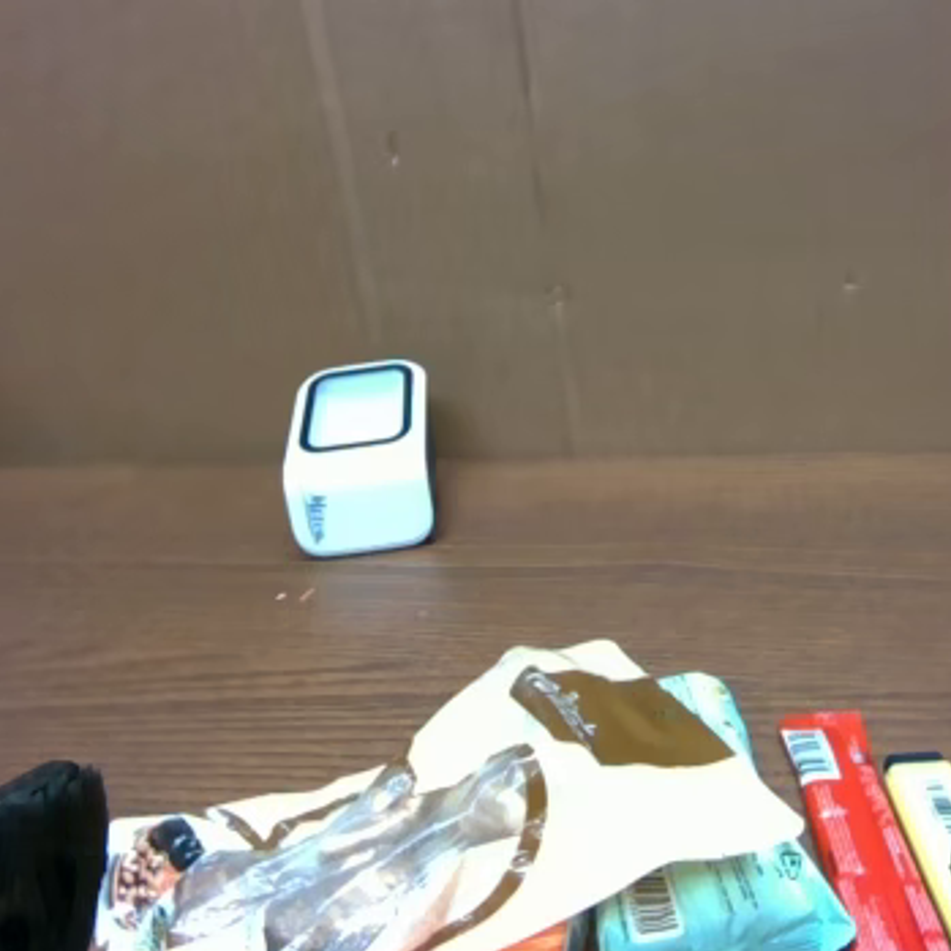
what is distance of the teal packet to the camera
(a) 7.5 cm (b) 50.0 cm (c) 26.6 cm (d) 14.2 cm
(c)

Should the gripper go up or down in the onboard camera view so it's aimed squarely at the teal packet?
(a) up (b) down
(b)

From the wrist camera, does the teal packet show up left or right of the gripper?
(a) left (b) right
(b)

